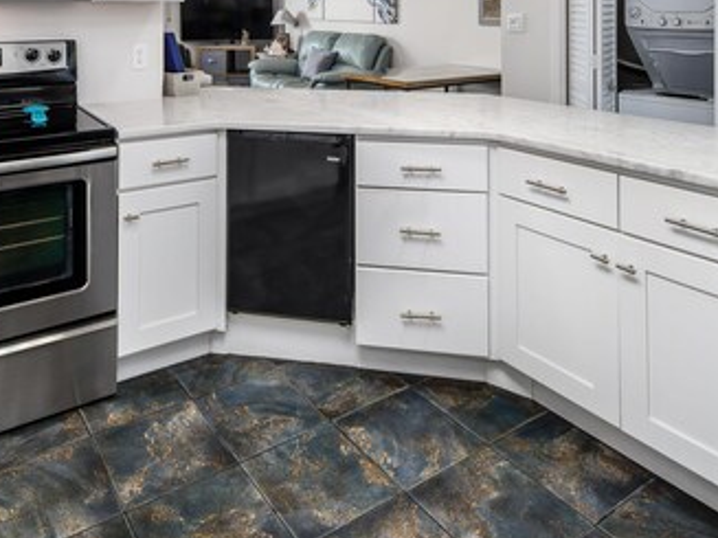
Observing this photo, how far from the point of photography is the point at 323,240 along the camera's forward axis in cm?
264

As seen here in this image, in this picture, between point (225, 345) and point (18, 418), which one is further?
point (225, 345)

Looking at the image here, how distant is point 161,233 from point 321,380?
77cm

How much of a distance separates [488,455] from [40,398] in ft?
4.50

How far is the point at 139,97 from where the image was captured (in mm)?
3061

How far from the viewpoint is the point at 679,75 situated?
385 centimetres

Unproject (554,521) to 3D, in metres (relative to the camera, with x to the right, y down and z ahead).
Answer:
(0.48, 0.62, 2.01)

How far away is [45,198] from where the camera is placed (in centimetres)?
220

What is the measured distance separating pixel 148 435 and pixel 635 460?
4.66ft

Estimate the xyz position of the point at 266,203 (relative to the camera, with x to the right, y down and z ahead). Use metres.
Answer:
(-0.33, -0.24, 2.65)

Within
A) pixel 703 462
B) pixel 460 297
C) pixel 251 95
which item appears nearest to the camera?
pixel 703 462

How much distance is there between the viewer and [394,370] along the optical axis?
2.80 metres

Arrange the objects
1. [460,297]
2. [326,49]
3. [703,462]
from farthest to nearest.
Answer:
[326,49], [460,297], [703,462]

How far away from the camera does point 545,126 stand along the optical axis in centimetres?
256

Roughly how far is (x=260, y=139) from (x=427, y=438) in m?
1.13

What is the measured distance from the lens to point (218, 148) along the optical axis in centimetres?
263

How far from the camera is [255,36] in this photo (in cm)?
923

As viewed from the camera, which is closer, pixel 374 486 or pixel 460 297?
pixel 374 486

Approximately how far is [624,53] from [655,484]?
2.87m

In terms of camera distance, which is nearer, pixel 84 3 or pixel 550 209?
pixel 550 209

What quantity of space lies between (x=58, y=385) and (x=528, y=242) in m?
1.55

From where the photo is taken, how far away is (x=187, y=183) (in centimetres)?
257

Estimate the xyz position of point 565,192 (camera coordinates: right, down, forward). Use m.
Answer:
(0.60, -0.23, 2.25)
